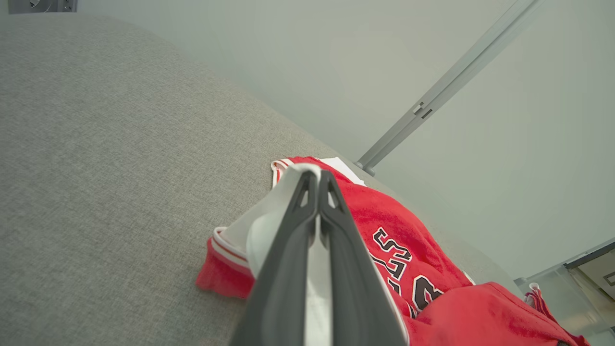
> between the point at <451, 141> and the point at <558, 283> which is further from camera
the point at <558, 283>
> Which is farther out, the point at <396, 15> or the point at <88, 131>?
the point at <396, 15>
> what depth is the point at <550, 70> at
553mm
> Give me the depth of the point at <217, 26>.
591mm
